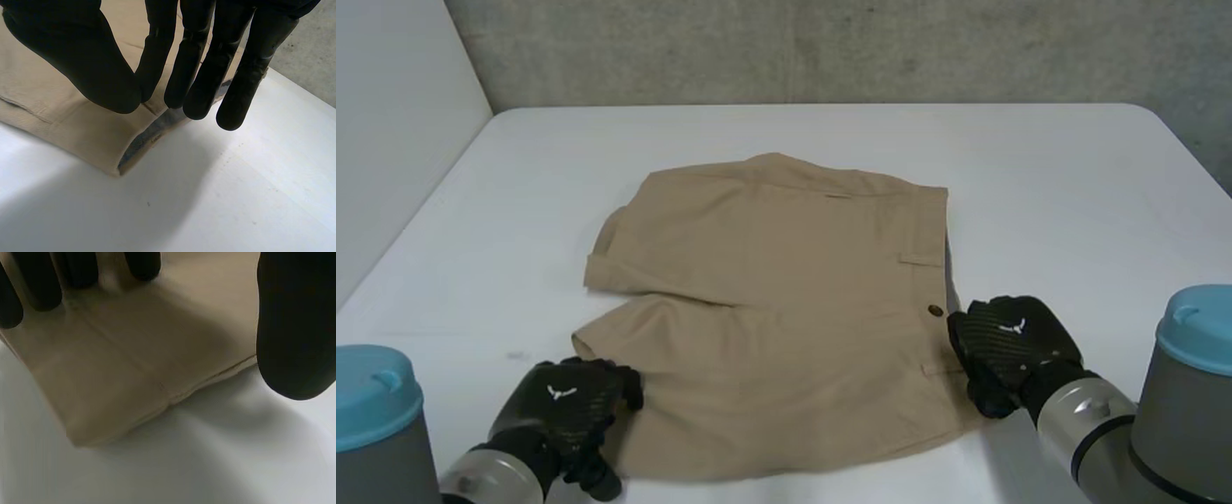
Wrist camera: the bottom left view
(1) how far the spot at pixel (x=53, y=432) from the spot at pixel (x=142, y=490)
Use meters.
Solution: 0.045 meters
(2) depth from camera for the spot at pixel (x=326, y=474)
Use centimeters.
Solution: 12.9 centimeters
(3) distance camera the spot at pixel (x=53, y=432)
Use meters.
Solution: 0.150 meters
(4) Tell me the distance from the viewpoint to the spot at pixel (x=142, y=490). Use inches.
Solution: 5.1 inches
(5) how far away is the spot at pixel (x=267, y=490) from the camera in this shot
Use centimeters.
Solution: 12.7 centimeters
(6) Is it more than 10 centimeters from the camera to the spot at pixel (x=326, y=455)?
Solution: Yes
